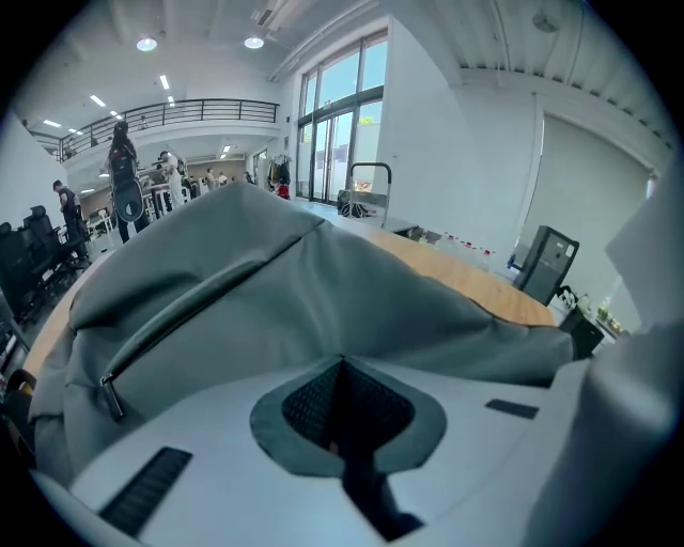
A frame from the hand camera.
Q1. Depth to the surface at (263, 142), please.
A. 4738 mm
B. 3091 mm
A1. A

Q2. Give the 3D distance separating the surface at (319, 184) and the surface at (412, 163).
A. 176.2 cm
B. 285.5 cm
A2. B

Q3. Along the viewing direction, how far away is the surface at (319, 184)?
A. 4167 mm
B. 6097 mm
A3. A

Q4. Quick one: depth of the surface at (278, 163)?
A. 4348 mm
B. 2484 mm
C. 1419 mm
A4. A

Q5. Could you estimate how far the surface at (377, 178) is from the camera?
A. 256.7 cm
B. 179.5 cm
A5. A

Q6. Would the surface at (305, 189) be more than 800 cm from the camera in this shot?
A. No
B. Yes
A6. A

